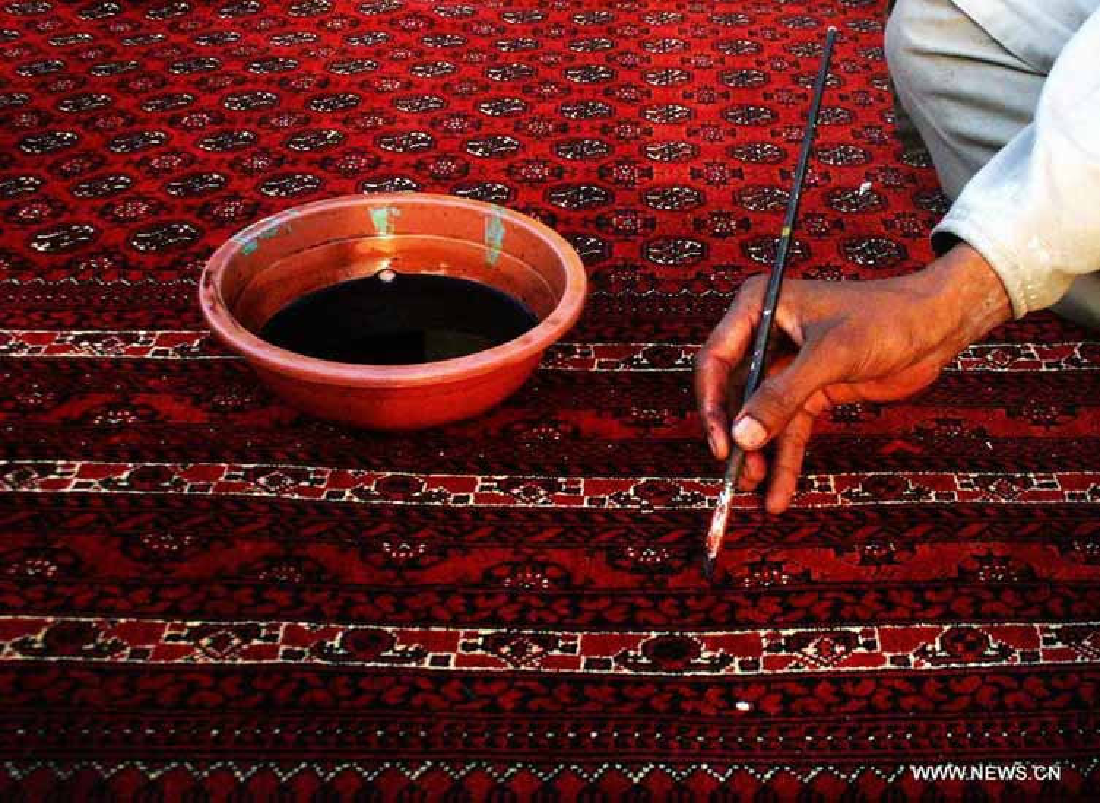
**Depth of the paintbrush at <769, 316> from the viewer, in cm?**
80.4 cm

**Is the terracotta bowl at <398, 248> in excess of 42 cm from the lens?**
yes

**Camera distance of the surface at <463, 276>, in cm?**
101.8 cm

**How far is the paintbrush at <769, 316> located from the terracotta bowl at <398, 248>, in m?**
0.303 m

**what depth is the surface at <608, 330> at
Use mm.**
1035 mm

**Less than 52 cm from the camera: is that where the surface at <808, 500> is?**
no

